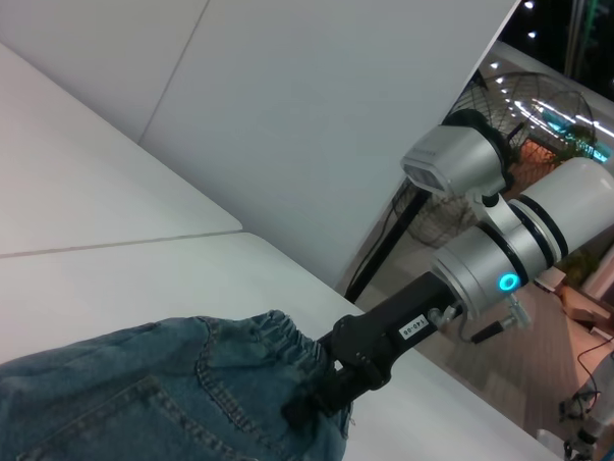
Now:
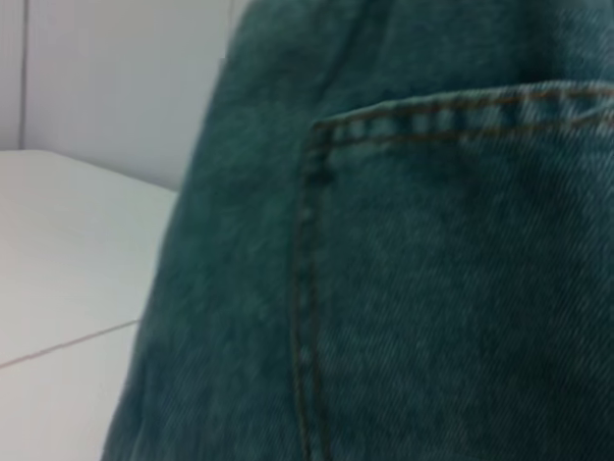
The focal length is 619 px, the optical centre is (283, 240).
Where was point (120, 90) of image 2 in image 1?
[97, 21]
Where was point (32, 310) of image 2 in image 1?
[27, 215]
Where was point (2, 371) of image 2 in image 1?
[18, 262]
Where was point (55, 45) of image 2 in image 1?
out of view
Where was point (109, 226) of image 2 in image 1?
[71, 151]
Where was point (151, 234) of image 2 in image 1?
[105, 169]
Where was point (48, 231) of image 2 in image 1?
[21, 139]
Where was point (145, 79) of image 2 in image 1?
[124, 22]
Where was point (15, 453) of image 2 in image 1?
[43, 327]
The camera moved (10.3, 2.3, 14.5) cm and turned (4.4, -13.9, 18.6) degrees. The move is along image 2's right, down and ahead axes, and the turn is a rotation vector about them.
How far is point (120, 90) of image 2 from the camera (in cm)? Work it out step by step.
Same point in image 1: (97, 21)
Lens distortion: small
Without the rotation = (97, 21) rotated by (-4.4, 13.9, -18.6) degrees = (204, 124)
Shift in x = 204 - 120 = 84 px
Pixels from centre = 204 - 283 = -79 px
Depth = (focal length * move right - pixels from centre * move ahead) / shift = (619 * 10.3 - (-79) * 14.5) / 84 = (6375.7 - (-1145.5)) / 84 = 7521.2 / 84 = 89.5 cm
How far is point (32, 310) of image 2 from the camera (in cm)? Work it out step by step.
Same point in image 1: (27, 215)
Lens distortion: small
Without the rotation = (27, 215) rotated by (-4.4, 13.9, -18.6) degrees = (199, 317)
Shift in x = 199 - 32 = 167 px
Pixels from centre = 199 - 283 = -84 px
Depth = (focal length * move right - pixels from centre * move ahead) / shift = (619 * 10.3 - (-84) * 14.5) / 167 = (6375.7 - (-1218)) / 167 = 7593.7 / 167 = 45.5 cm
